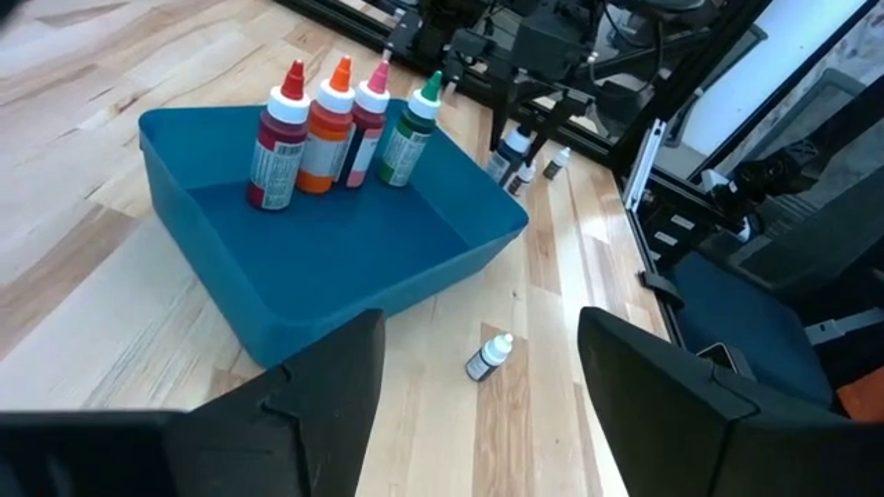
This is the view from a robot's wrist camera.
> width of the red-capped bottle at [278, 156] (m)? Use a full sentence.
The real-world width of the red-capped bottle at [278, 156] is close to 0.032 meters.
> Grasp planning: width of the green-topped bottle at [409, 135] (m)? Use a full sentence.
The green-topped bottle at [409, 135] has a width of 0.031 meters.
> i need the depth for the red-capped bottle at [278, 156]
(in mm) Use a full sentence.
The estimated depth of the red-capped bottle at [278, 156] from the camera is 325 millimeters.
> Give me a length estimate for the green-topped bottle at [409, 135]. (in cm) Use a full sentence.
Taking its longest dimension, the green-topped bottle at [409, 135] measures about 11.7 centimeters.
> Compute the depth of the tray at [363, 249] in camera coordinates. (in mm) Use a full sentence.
The tray at [363, 249] appears at a camera distance of 384 millimeters.
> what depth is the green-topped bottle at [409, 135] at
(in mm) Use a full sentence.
Relative to the camera, the green-topped bottle at [409, 135] sits at a depth of 418 millimeters.
